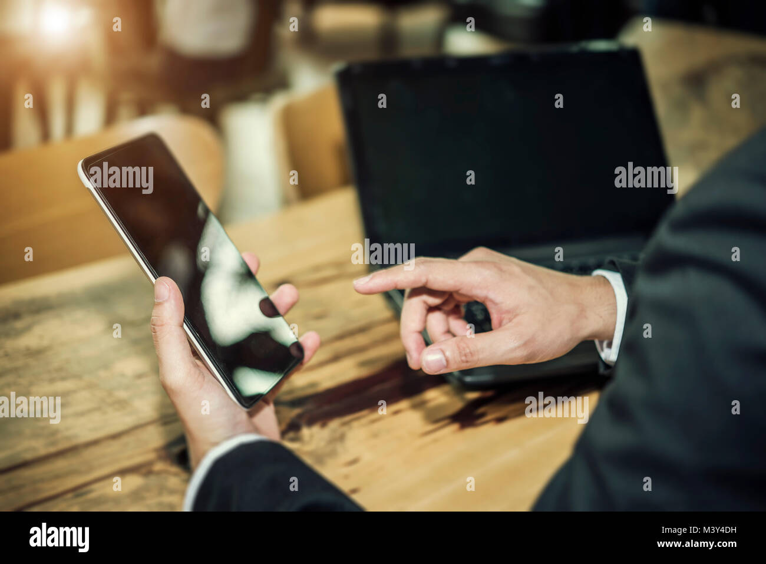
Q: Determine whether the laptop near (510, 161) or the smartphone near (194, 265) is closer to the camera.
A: The smartphone
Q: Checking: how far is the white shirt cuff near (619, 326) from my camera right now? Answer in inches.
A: 19.3 inches
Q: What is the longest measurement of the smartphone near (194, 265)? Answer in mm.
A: 174 millimetres
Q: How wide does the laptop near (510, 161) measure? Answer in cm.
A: 27.6 centimetres
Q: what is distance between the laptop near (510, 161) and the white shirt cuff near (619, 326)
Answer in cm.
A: 19.0 centimetres
